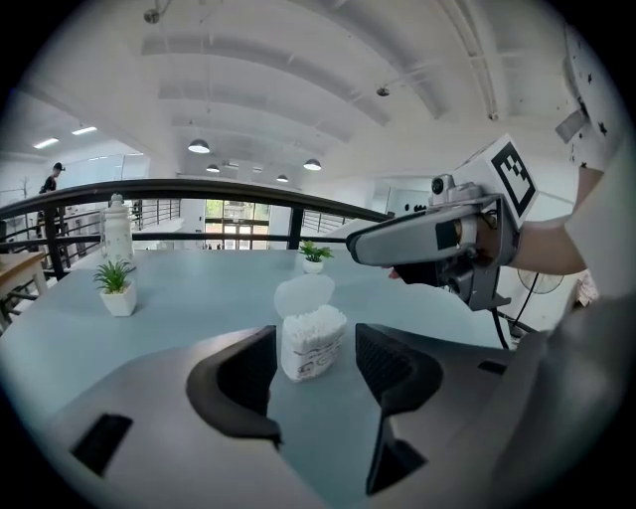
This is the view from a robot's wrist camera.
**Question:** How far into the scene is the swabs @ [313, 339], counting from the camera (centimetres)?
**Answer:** 13.3

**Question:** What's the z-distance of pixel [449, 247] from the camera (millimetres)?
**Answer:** 76

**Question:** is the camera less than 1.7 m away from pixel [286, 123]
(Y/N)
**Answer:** N

